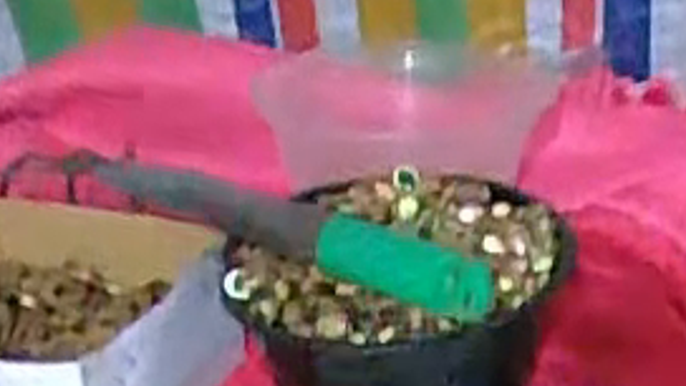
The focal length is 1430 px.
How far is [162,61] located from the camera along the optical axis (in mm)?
861

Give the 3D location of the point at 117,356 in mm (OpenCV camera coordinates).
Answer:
(-100, 73, 626)

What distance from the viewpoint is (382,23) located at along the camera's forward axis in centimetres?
99.4

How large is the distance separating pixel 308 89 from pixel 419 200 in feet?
0.50

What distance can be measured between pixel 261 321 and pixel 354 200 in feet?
0.36

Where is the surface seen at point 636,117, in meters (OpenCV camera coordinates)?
(0.185, -0.047, 0.924)

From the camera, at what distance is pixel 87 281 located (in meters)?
0.74

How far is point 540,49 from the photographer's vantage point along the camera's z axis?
96.7 centimetres

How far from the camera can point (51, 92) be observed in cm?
88.5

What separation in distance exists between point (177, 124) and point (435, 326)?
1.058ft

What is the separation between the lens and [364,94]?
2.874 ft

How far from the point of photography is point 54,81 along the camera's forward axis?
0.88 metres

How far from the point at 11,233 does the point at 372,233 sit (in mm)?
244

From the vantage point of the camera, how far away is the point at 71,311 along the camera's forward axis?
723 mm

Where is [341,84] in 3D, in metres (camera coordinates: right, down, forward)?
(-0.001, -0.065, 0.869)

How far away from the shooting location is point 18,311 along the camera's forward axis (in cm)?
73.0
